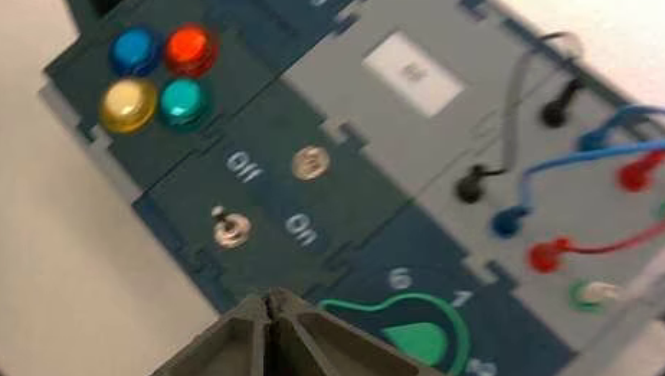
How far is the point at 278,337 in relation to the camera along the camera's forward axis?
12.1 centimetres

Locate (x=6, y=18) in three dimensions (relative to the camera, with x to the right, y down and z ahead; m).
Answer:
(-0.266, -0.140, 0.467)

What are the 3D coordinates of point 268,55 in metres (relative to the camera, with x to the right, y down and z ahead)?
(-0.037, -0.074, 0.341)

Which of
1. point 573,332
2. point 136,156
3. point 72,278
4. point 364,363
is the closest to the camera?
point 364,363

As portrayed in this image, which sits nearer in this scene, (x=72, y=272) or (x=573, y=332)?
(x=573, y=332)

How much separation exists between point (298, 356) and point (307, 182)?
211mm

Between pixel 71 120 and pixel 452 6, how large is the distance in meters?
0.221

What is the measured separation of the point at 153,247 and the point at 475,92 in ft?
0.730

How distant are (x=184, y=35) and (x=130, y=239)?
0.483 feet

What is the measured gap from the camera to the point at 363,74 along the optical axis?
33.5cm

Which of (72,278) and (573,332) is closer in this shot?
(573,332)

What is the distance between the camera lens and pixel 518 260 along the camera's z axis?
298 mm

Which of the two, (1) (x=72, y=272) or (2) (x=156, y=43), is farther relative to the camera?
(1) (x=72, y=272)

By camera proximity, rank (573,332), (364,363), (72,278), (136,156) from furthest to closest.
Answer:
(72,278)
(136,156)
(573,332)
(364,363)

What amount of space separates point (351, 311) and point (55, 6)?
0.358 meters

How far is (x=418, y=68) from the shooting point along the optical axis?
0.335 meters

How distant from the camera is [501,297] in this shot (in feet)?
0.960

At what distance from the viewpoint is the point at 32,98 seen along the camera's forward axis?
1.447 feet

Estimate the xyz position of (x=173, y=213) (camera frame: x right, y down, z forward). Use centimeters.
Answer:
(-8.4, 1.4, 31.3)

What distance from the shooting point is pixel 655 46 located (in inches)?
16.94

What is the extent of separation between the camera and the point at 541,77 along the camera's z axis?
0.329 meters

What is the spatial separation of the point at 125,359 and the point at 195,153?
0.495ft

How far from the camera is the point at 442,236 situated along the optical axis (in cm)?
30.4
